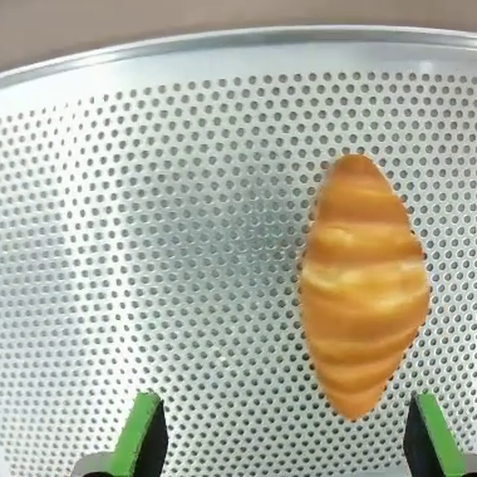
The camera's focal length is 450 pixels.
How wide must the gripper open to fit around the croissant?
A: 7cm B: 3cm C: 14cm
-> A
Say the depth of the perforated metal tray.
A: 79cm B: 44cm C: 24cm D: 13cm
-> C
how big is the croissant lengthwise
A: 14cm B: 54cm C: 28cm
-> A
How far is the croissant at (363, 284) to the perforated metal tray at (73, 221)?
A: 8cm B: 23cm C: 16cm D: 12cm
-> C
